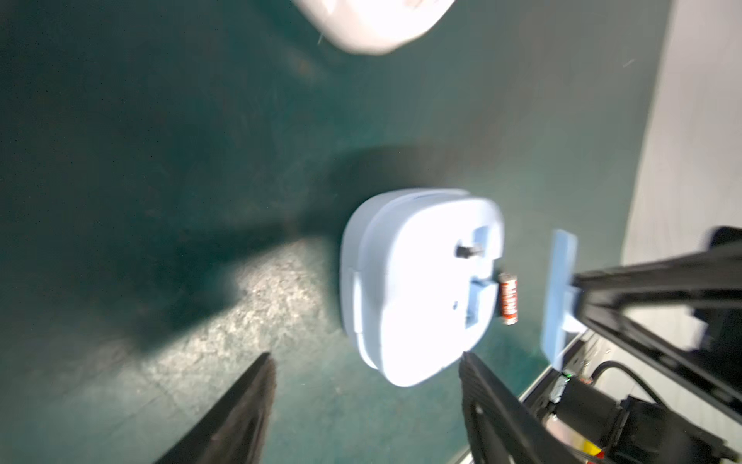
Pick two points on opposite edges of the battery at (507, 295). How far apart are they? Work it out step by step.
Real span ≈ 4.9 cm
Edges: (507, 273), (508, 324)
Apparent span = √((508 − 507)² + (324 − 273)²) = 51 px
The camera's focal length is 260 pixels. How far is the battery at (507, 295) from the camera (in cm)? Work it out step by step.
Distance = focal length × real span ÷ apparent span = 260 × 4.9 ÷ 51 = 25.0 cm
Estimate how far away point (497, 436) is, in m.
0.076
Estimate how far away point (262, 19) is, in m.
0.095
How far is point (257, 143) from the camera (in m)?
0.102
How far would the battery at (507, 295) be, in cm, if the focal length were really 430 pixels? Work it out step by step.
Distance = focal length × real span ÷ apparent span = 430 × 4.9 ÷ 51 = 41.3 cm
